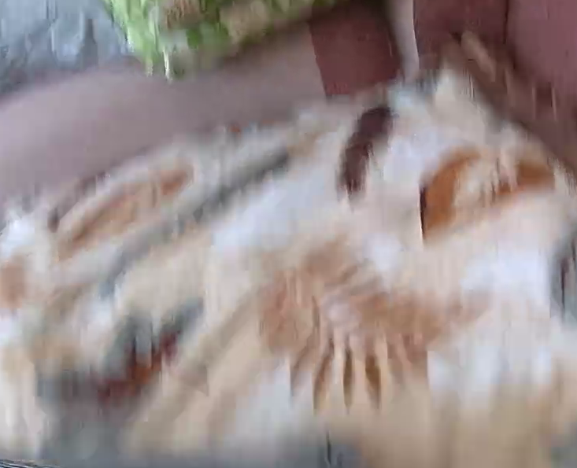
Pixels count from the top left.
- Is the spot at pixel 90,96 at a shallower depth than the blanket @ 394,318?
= No.
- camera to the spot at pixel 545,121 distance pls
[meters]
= 0.426
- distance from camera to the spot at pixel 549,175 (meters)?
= 0.385
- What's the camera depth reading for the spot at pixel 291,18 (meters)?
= 0.567
